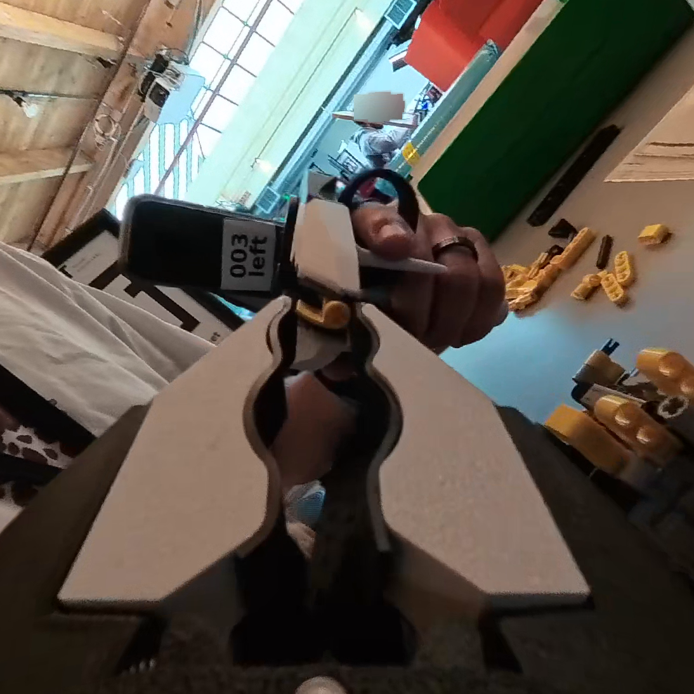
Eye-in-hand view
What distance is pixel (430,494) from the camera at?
0.078 m
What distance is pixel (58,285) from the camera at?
0.381 m
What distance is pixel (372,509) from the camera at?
0.075 m
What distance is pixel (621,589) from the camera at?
0.065 m
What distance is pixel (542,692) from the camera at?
0.051 m
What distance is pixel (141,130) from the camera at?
4.738 m
